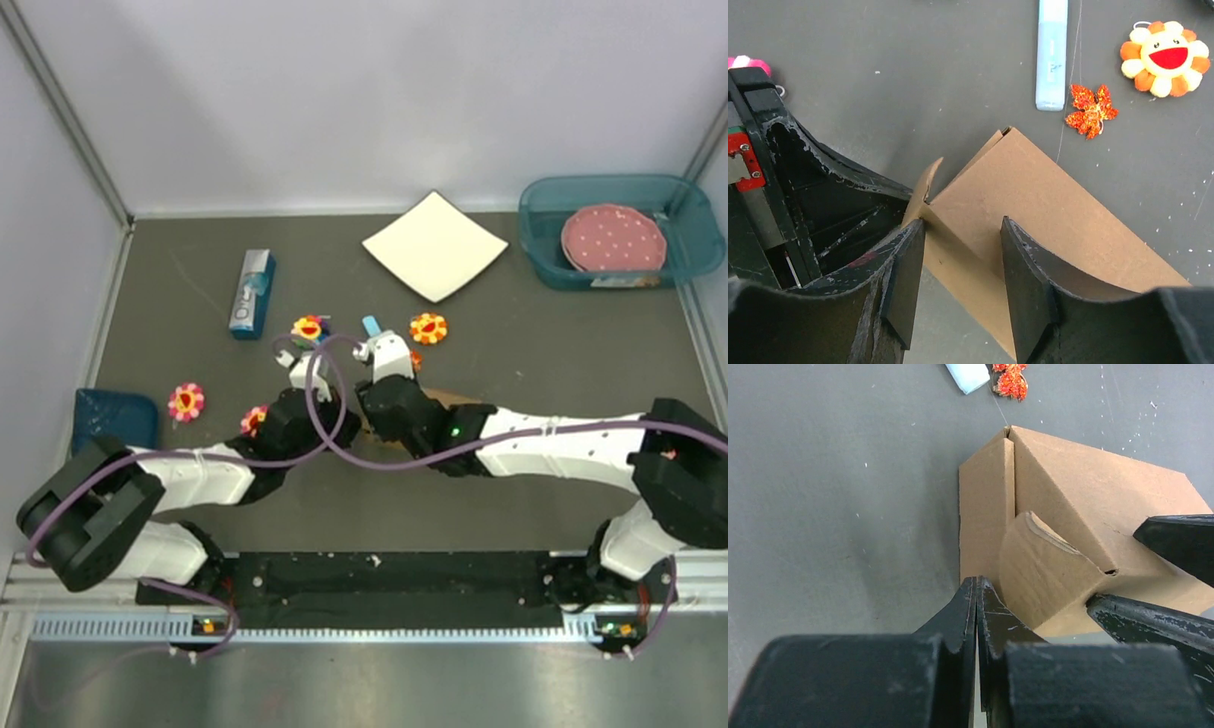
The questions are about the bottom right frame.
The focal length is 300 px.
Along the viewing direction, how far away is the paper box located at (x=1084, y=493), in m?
0.131 m
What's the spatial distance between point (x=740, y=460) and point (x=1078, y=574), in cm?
15.2 cm
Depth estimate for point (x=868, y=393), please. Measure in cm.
16.1 cm
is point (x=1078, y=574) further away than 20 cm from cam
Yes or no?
no
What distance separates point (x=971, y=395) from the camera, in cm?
19.5 cm
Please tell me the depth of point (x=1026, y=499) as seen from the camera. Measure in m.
0.137 m
